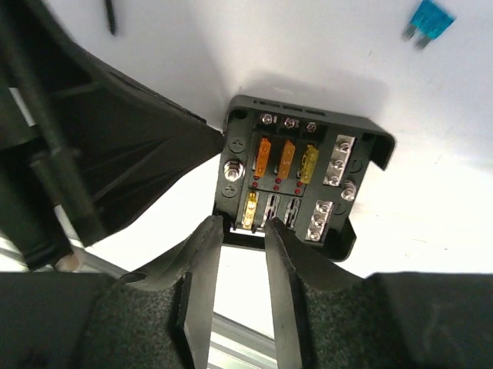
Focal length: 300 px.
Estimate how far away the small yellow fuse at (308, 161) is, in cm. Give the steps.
Actual size ≈ 2.1 cm
Edge pixels: (303, 182), (313, 146)
Apparent size = √((313 − 303)² + (182 − 146)²) = 37 px
Depth = focal length × actual size / apparent size = 300 × 2.1 / 37 = 17.0 cm
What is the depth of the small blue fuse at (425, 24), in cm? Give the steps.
Actual size ≈ 1.8 cm
Edge pixels: (413, 16), (440, 35)
Apparent size = √((440 − 413)² + (35 − 16)²) = 33 px
Depth = focal length × actual size / apparent size = 300 × 1.8 / 33 = 16.4 cm
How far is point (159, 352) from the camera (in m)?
0.055
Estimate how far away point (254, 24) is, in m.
0.163
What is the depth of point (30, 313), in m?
0.031
